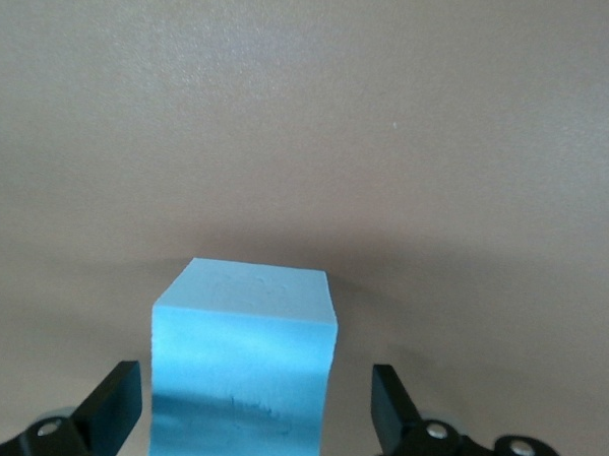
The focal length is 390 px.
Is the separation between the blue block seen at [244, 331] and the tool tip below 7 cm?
yes
